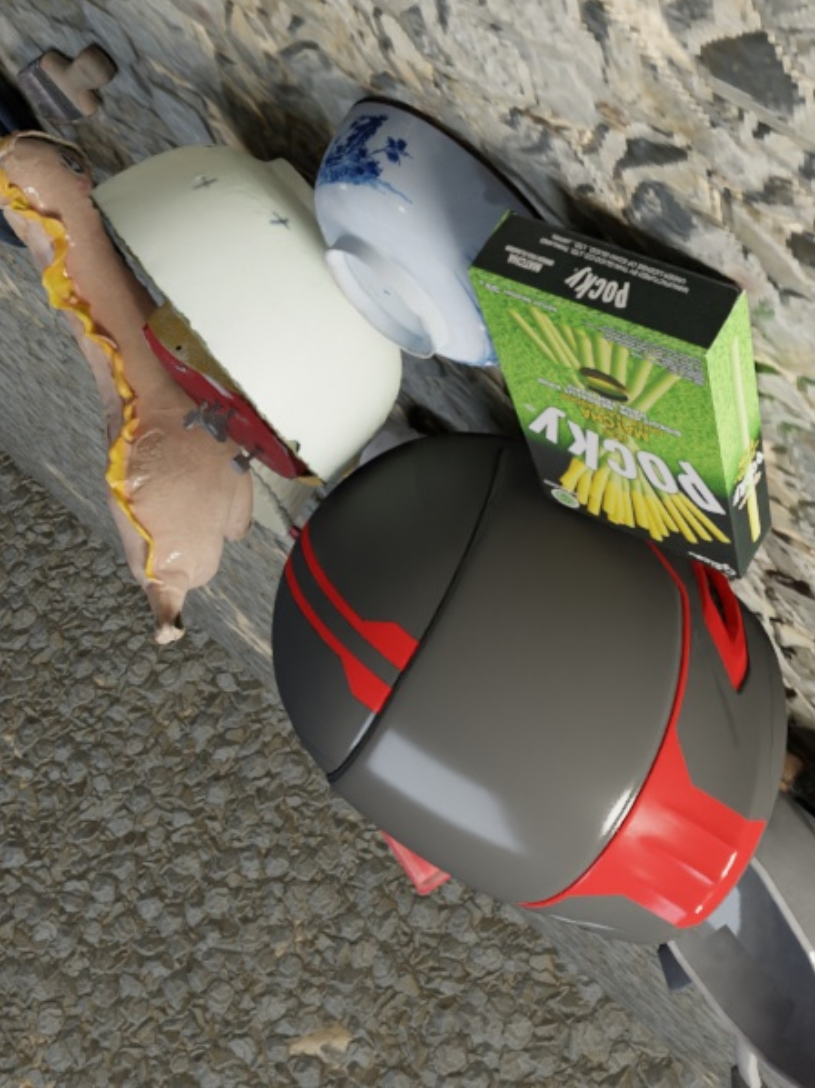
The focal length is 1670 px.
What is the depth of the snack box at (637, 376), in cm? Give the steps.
Endpoints: (507, 216), (743, 574)
Physical size ~ 14.2 cm
Size in the image = sqrt((743 - 507)**2 + (574 - 216)**2) = 429 px
Depth = focal length * physical size / size in the image = 1670 * 14.2 / 429 = 55.3 cm
